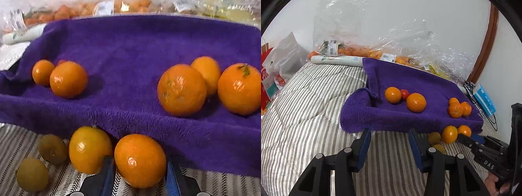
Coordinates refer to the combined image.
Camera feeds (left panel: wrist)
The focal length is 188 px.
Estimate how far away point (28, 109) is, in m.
0.149
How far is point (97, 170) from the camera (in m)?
0.125
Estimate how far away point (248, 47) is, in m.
0.216
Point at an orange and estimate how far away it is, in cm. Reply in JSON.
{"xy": [140, 161], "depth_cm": 10.6}
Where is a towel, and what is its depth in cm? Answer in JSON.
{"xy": [137, 49], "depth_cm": 25.1}
